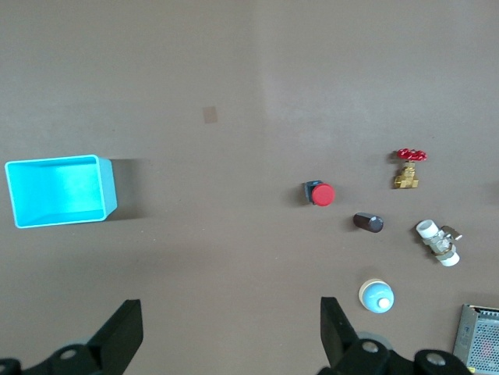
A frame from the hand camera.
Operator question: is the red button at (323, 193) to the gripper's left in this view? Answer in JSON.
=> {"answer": false}
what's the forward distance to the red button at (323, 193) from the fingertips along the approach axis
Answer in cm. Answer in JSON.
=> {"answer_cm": 34.7}
